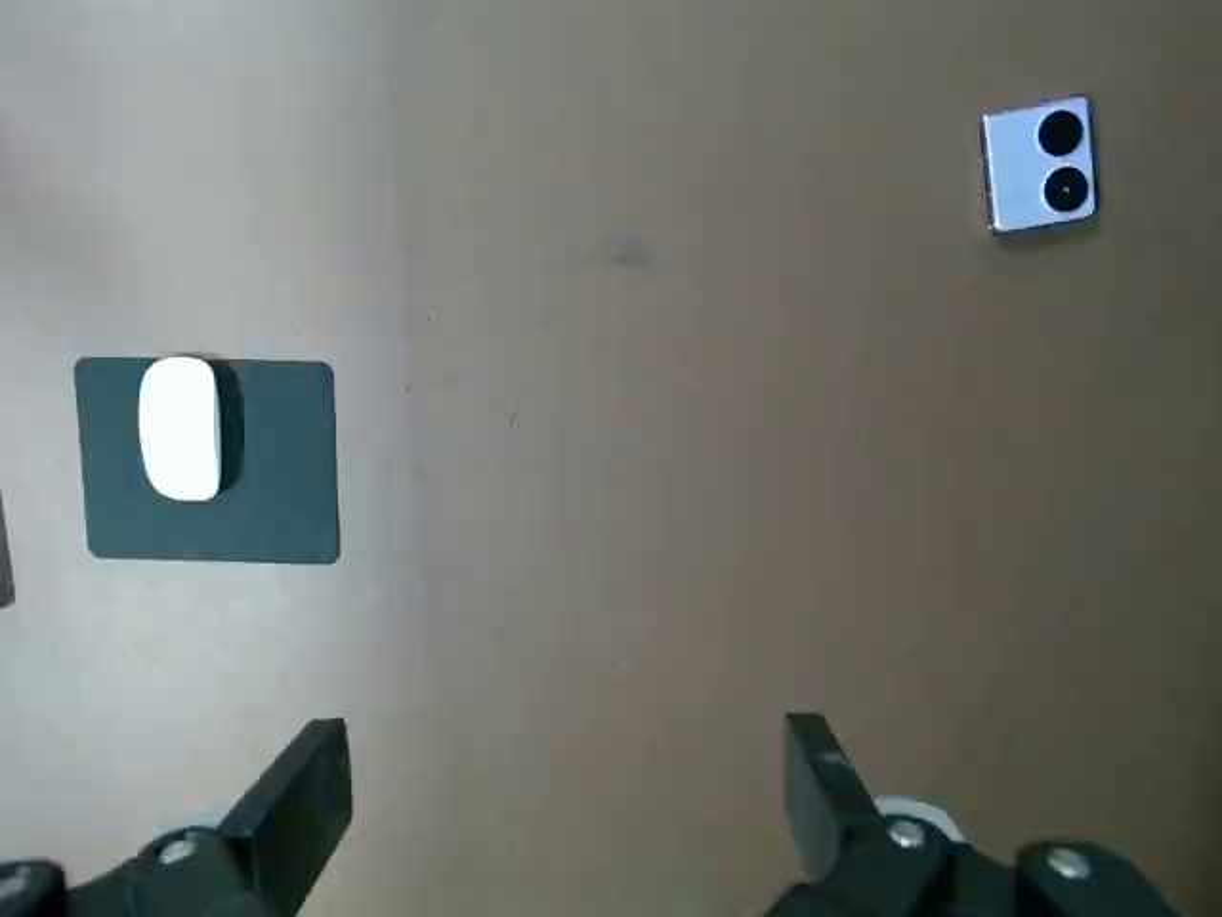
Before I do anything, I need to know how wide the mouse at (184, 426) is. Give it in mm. 65mm
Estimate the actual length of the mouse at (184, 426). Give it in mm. 114mm
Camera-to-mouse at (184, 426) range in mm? 572mm
